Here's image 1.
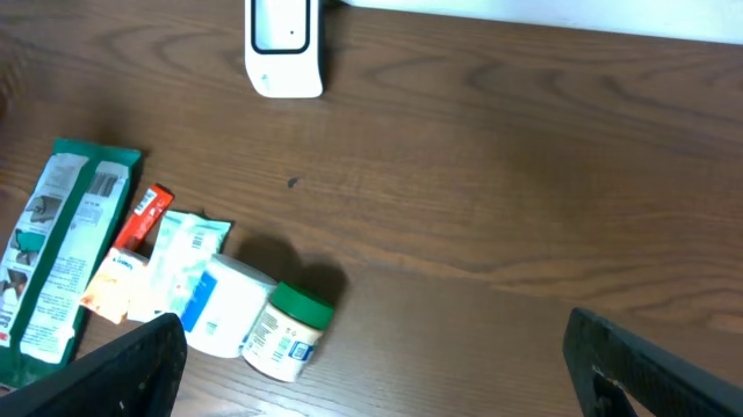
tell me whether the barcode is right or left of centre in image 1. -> Left
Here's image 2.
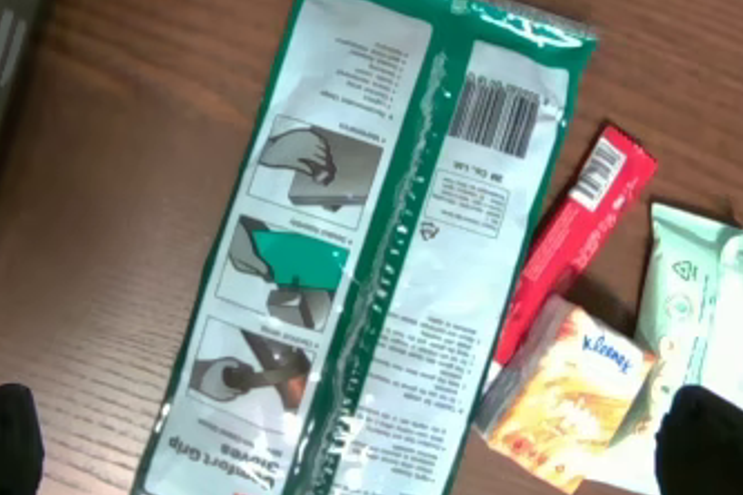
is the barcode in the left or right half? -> Right
